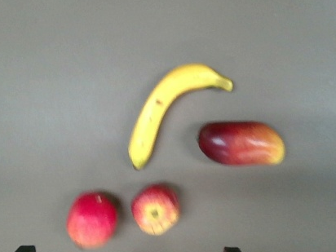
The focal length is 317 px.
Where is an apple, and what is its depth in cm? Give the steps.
Location: (156, 210)
Edges: (137, 223), (175, 195)
Span in pixels = √((175 − 137)² + (223 − 195)²) = 47 px
True span ≈ 6.7 cm
Depth = focal length × true span / span in pixels = 317 × 6.7 / 47 = 45.2 cm
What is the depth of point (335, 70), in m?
0.46
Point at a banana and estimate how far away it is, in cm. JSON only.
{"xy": [165, 105], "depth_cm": 45.6}
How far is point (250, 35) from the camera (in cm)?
46.9
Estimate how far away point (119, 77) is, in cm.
49.7
